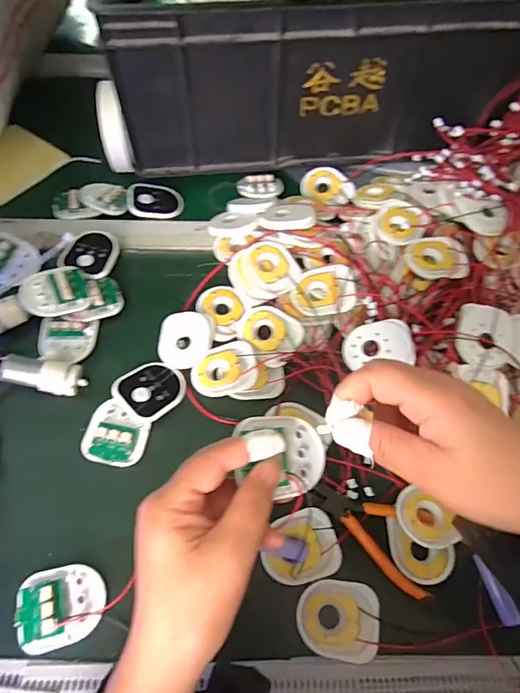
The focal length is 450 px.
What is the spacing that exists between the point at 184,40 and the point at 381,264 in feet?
0.891

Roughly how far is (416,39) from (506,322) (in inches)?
11.18

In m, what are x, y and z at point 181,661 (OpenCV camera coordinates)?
(-0.036, 0.144, 0.207)

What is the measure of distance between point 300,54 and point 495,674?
0.533 meters

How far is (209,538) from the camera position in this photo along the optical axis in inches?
8.73

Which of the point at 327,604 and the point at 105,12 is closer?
the point at 327,604

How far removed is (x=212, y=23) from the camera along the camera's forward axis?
39.7 cm

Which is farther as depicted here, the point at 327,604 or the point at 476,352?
the point at 476,352

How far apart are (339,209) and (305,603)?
377 mm

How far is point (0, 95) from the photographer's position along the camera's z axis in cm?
48.7

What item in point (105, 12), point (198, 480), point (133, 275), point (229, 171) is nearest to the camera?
point (198, 480)

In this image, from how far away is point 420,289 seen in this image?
0.418 meters

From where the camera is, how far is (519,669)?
0.312 metres

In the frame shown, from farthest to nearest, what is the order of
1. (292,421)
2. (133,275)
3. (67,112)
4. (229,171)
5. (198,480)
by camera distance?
1. (67,112)
2. (229,171)
3. (133,275)
4. (292,421)
5. (198,480)

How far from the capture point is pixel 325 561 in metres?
0.341

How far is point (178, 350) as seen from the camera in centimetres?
41.5

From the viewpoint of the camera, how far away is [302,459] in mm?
283

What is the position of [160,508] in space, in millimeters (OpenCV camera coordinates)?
(-50, 81, 226)

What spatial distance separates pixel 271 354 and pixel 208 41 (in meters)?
0.289

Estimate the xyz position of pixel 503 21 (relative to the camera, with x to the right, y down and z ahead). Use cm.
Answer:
(22.8, -30.4, 42.4)

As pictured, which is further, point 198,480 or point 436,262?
point 436,262

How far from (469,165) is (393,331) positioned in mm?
196

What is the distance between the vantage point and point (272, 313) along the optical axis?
1.385 ft
